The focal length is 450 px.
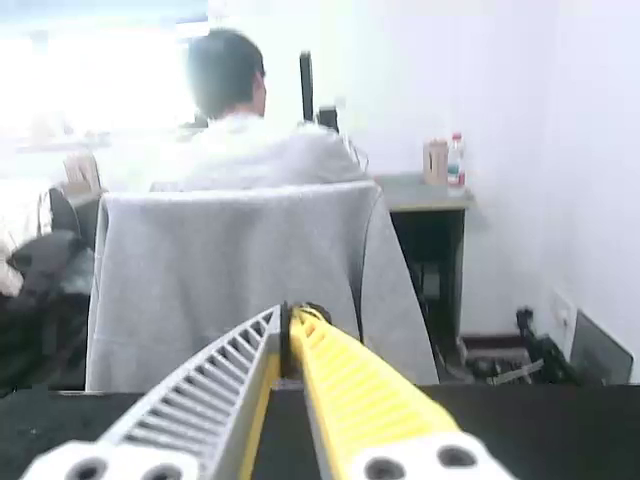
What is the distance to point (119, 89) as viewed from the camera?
243.8 centimetres

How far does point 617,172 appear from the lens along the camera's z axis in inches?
51.66

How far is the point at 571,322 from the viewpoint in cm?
162.3

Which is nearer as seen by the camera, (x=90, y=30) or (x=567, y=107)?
(x=567, y=107)

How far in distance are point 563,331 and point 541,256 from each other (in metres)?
0.303

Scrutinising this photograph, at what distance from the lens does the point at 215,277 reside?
760 millimetres

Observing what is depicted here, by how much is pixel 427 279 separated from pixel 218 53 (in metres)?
1.507

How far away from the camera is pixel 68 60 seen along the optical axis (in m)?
2.421

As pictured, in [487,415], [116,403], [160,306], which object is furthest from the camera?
[160,306]

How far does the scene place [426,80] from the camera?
184.5cm

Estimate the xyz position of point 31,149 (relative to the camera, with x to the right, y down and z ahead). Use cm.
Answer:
(-140.5, -42.9, 230.8)

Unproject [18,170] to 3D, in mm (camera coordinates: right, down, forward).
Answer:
(-1486, -327, 2330)

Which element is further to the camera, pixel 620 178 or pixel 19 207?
pixel 19 207

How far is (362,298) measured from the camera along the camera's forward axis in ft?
2.535

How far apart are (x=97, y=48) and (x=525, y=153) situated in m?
2.148

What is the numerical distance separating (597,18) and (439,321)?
53.83 inches

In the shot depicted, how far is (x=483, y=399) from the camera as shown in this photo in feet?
1.880

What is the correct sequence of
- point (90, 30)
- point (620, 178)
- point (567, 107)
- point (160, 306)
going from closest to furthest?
1. point (160, 306)
2. point (620, 178)
3. point (567, 107)
4. point (90, 30)

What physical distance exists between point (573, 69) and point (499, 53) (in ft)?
1.034

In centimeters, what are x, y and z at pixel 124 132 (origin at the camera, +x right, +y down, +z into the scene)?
(-94.3, -52.0, 232.8)

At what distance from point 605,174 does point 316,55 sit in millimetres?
1162

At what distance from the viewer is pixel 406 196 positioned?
1929mm
